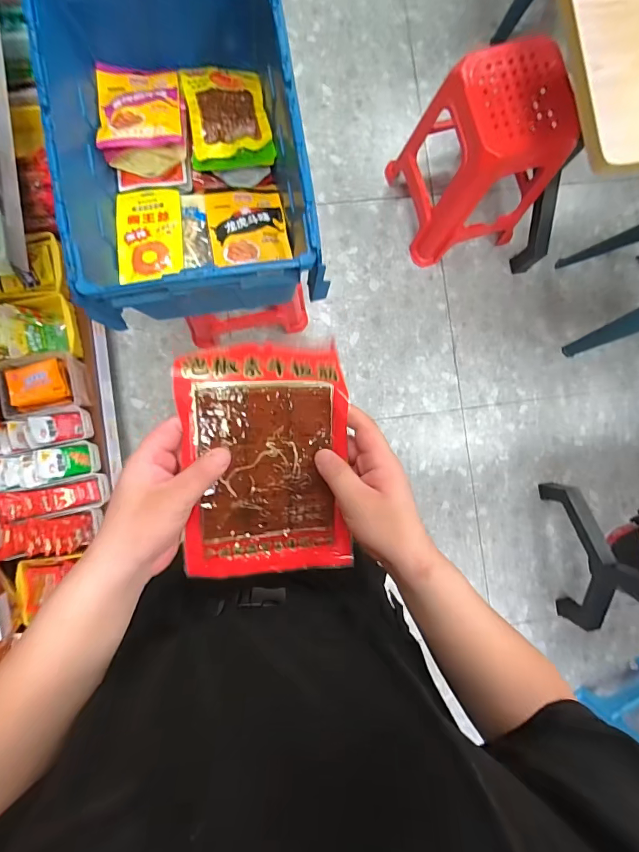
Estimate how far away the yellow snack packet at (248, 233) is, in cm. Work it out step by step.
Endpoints: (207, 227), (287, 228)
Real span ≈ 16.9 cm
Span in pixels = sqrt((287 - 207)^2 + (228 - 227)^2) = 80 px
Focal length ≈ 400 px
Distance = focal length * real span / span in pixels = 400 * 16.9 / 80 = 84.5 cm
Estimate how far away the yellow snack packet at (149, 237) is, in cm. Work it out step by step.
Endpoints: (149, 189), (149, 281)
Real span ≈ 18.9 cm
Span in pixels = 281 - 189 = 92 px
Distance = focal length * real span / span in pixels = 400 * 18.9 / 92 = 82.2 cm
